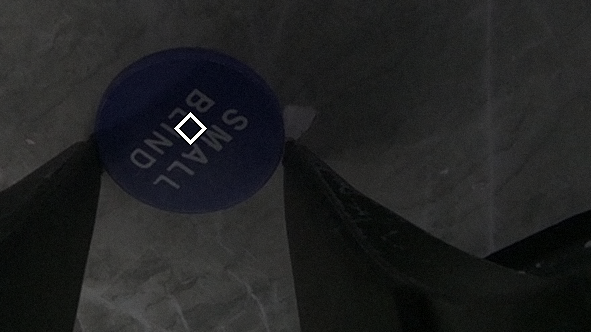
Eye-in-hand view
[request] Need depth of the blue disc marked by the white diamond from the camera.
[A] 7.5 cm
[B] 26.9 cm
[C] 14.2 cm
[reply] [C] 14.2 cm
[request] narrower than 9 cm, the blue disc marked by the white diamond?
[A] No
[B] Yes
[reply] [B] Yes
